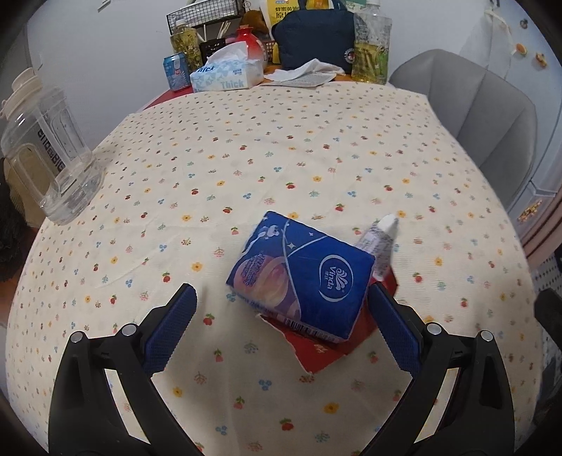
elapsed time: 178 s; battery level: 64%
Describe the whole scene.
A table with a pale, flower-patterned covering has a blue and white packet lying over a red item and a silvery one near its middle, with black gripper fingers reaching in from the bottom. A clear jar stands on the left, and a can, a tissue pack, a dark bag and other items are gathered at the far end. A grey chair is on the right.
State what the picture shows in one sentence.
Black gripper fingers reach toward a small pile of blue, red and silvery items on a flower-patterned table.
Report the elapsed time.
The elapsed time is 178 s.
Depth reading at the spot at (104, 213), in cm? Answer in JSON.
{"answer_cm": 18.7}
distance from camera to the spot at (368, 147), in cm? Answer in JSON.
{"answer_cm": 21.7}
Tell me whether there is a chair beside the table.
Yes, a grey one.
